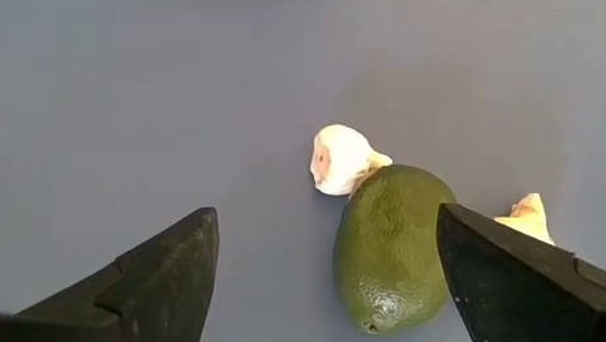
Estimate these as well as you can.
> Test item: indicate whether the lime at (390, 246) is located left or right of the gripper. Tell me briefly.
Easy: right.
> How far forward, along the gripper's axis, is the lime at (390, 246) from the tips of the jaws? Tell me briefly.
0.04 metres ahead.
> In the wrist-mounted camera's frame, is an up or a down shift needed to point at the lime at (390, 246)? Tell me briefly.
Down, as the camera sees it.
